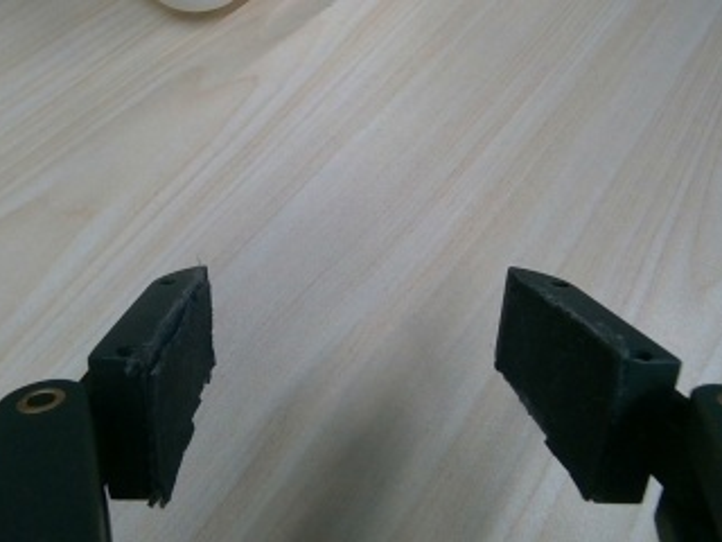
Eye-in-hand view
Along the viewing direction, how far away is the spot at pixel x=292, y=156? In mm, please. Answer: 172 millimetres
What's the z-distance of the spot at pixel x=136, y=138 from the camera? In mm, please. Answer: 171 millimetres
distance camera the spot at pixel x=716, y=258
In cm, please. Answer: 16.4 centimetres
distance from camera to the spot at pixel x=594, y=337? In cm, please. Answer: 7.7 centimetres
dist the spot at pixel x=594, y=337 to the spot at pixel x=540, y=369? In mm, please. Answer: 16 millimetres
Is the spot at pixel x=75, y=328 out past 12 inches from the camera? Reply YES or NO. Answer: NO
